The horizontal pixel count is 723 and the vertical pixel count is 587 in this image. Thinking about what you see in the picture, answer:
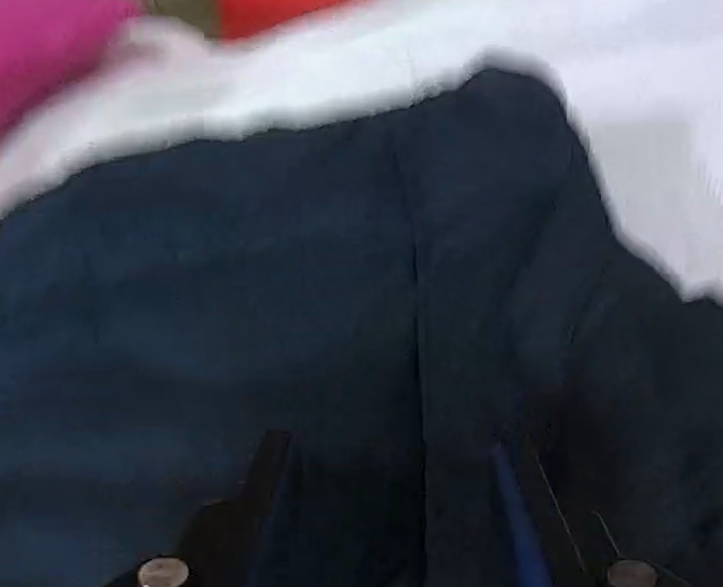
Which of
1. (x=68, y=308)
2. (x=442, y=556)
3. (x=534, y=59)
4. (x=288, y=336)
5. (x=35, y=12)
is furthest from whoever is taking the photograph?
(x=35, y=12)

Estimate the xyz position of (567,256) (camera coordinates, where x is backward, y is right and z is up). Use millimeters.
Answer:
(-198, 63, 11)

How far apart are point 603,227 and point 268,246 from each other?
0.382 ft

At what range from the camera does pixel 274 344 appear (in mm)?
211

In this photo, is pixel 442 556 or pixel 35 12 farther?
pixel 35 12

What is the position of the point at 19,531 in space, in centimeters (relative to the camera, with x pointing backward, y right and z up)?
(-17.8, -10.7, -7.4)

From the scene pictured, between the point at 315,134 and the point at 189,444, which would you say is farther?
the point at 315,134

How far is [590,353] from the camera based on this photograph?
174 millimetres

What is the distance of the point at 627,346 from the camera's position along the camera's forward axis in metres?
0.172

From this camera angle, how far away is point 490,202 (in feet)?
0.733

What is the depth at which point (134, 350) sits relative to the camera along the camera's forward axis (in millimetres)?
221

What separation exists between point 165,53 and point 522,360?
53.5 cm

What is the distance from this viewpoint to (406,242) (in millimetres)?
229

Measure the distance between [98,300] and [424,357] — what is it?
0.129 m

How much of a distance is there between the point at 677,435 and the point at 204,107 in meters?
0.470

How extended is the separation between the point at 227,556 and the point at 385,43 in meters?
0.452

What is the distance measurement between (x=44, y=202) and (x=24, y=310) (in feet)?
0.195

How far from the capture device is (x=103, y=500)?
18.4cm

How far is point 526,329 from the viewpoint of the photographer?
0.613 ft

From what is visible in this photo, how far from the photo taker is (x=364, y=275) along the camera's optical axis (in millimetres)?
223

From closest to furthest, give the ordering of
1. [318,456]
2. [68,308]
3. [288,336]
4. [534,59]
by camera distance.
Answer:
[318,456] → [288,336] → [68,308] → [534,59]

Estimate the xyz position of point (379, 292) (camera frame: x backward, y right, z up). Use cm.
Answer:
(-21.8, 0.6, 0.0)

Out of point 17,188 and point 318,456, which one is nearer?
point 318,456
